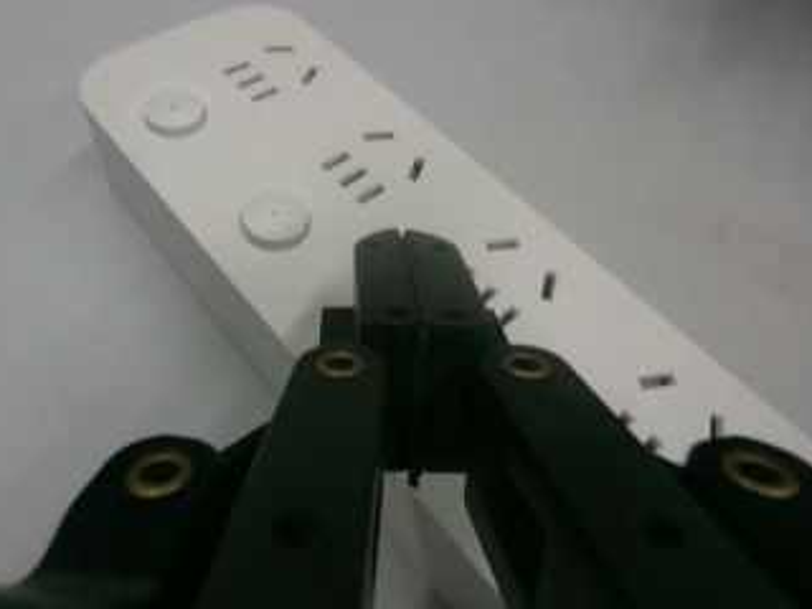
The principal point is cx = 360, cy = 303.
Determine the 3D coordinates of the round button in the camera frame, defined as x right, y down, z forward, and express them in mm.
(-18, -18, 119)
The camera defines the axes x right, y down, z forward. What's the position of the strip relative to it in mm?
(-35, -25, 124)
